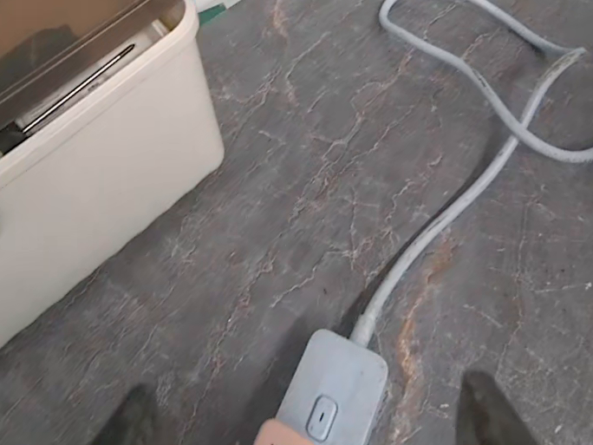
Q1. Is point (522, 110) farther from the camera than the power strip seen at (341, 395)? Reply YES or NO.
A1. YES.

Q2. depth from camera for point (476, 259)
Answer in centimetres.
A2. 36.7

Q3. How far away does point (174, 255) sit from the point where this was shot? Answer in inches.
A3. 15.4

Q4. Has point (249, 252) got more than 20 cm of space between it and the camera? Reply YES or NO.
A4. YES.

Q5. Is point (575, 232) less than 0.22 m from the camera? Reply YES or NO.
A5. NO.

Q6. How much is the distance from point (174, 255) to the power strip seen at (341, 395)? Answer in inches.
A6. 5.5

